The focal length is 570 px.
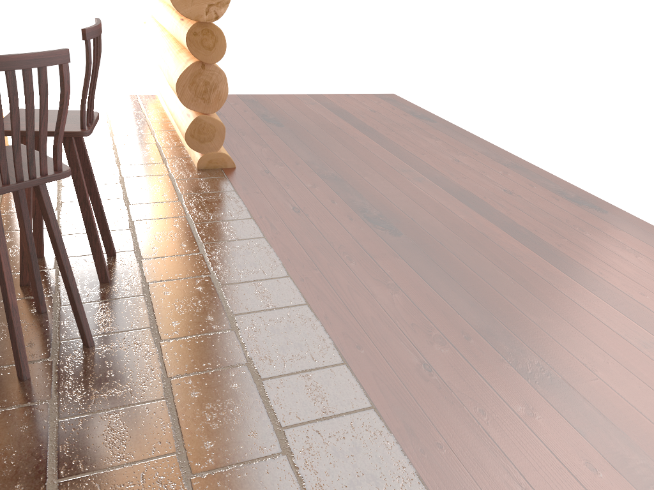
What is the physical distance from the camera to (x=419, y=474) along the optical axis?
2.12m

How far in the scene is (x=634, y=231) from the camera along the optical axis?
434 cm

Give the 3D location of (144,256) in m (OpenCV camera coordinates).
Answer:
(-1.10, 0.07, 3.39)

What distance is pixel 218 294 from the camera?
3.09 metres

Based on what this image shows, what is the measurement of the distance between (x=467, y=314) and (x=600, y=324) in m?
0.75

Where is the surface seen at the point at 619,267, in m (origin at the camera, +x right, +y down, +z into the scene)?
(1.96, 0.15, 3.79)

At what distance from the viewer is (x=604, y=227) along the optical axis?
14.3ft

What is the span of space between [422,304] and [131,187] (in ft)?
7.99

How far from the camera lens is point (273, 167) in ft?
16.2

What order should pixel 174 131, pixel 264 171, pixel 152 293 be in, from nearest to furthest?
1. pixel 152 293
2. pixel 264 171
3. pixel 174 131

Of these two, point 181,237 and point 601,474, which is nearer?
point 601,474

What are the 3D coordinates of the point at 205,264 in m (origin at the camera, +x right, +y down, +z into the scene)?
(-0.72, 0.12, 3.37)

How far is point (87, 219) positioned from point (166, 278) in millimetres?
533

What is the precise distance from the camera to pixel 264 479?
204 centimetres

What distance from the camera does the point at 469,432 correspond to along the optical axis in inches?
91.8

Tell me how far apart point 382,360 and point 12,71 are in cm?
191

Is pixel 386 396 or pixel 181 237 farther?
pixel 181 237

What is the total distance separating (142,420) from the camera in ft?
7.36

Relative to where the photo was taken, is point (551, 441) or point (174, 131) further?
point (174, 131)

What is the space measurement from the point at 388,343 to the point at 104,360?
134 cm

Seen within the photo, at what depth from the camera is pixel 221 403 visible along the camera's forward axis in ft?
7.75

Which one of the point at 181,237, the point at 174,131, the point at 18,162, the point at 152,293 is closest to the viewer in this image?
the point at 18,162

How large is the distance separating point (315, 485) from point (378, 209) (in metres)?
2.58
